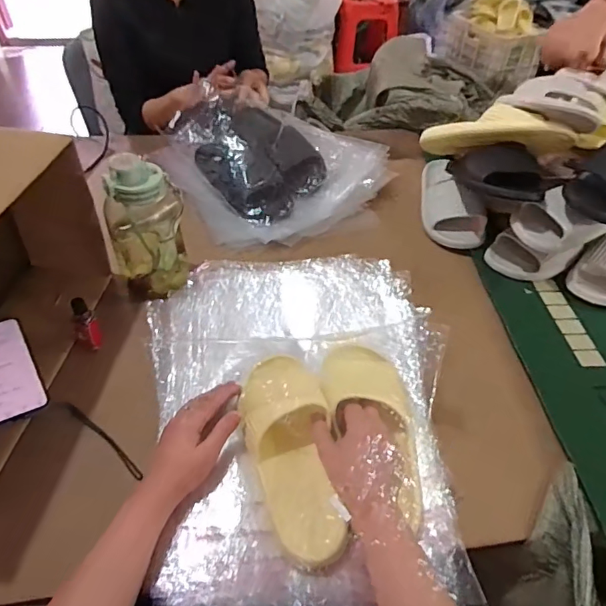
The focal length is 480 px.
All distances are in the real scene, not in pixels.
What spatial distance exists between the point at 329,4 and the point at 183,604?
2.654 metres

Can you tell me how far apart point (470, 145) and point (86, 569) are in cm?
84.6

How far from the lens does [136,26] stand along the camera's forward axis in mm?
1079

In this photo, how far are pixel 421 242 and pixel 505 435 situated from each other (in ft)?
1.222

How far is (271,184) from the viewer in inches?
36.00

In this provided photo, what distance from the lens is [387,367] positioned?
0.630m

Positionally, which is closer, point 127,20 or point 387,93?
point 127,20

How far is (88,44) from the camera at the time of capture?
1343 mm

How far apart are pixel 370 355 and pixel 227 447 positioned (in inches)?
8.66

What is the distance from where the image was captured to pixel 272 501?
21.03 inches

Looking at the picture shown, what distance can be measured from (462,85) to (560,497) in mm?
2459

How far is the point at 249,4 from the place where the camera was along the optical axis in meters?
1.196

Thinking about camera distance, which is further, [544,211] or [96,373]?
[544,211]

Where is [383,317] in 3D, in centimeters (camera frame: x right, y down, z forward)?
(11.8, 2.2, 70.6)

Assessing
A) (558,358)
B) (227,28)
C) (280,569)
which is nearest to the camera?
(280,569)

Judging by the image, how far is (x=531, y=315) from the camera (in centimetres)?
76.7

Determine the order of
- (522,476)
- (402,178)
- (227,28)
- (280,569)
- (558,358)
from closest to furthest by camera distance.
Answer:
(280,569) → (522,476) → (558,358) → (402,178) → (227,28)

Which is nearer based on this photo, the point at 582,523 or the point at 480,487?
the point at 582,523

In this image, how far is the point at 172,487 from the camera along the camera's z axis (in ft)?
1.677

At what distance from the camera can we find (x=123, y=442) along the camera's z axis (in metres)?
0.624

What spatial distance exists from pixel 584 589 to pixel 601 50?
831mm

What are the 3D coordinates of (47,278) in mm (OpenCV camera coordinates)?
(-383, -37, 727)

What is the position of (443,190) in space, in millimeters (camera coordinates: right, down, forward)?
(277, -221, 955)
